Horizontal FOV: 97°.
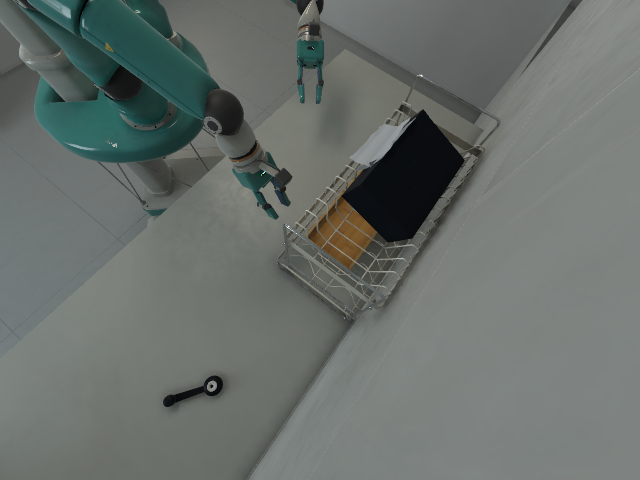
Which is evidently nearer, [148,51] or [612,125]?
[612,125]

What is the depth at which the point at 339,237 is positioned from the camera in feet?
2.37

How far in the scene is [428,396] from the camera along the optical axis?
16.3 cm

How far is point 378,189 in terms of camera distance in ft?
1.53

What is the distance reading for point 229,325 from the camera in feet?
2.23

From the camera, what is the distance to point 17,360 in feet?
2.04

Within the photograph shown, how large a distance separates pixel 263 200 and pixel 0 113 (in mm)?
2331

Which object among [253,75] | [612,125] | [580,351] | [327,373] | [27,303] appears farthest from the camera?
[253,75]

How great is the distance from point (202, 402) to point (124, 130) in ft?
2.56

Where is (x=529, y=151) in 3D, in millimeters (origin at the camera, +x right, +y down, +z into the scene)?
(227, -96, 306)

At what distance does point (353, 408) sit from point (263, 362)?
436mm

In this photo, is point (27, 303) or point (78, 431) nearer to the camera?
point (78, 431)

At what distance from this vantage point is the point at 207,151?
160.6 centimetres

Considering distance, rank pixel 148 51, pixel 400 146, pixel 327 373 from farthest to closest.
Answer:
1. pixel 327 373
2. pixel 400 146
3. pixel 148 51

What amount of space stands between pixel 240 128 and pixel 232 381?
0.54 metres

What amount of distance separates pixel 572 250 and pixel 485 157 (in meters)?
0.49

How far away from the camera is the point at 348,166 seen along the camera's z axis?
0.52m

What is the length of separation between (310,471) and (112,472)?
1.850ft

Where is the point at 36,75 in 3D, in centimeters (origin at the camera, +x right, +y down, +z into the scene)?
(-190.4, -110.5, 189.9)

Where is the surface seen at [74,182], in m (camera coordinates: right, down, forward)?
(-1.428, -0.334, 1.645)

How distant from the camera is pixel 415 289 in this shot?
1.179ft

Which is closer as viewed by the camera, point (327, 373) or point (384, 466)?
point (384, 466)

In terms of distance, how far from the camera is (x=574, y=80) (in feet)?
1.09
